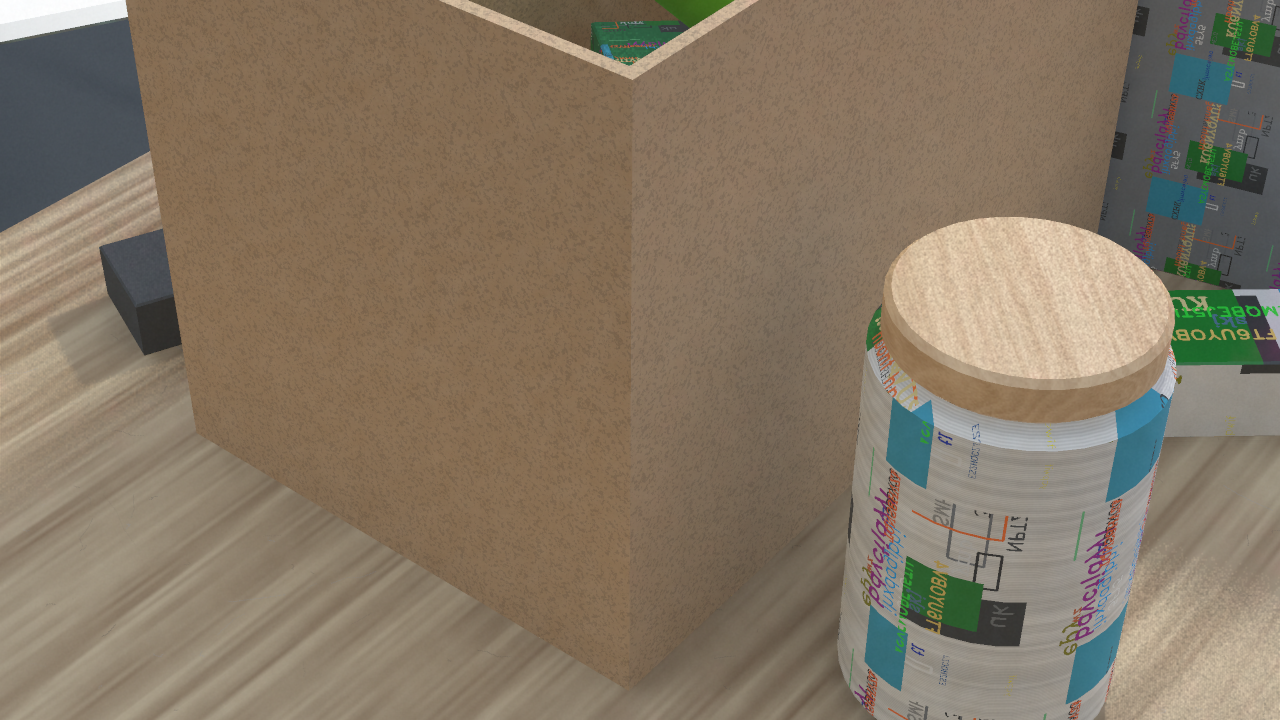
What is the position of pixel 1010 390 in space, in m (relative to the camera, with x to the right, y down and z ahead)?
(0.096, 0.008, 0.533)

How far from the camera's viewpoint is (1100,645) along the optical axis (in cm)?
60.1

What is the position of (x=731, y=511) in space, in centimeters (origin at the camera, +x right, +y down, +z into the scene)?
(2.9, 4.8, 65.1)

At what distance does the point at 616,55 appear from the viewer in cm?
74.7

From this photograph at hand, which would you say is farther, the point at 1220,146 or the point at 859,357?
the point at 1220,146

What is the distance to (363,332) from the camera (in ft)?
2.098

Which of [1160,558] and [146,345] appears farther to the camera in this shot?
[146,345]

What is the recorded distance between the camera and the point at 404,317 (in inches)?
24.46

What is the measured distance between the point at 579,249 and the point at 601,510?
91 mm

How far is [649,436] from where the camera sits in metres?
0.588

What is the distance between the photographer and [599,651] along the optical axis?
0.643 m

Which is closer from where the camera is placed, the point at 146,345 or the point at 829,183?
the point at 829,183

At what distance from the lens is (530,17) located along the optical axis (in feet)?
2.605

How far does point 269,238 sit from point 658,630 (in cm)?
17.4

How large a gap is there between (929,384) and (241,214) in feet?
0.769

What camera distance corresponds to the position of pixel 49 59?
2.732 meters

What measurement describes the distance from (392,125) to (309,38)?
35mm
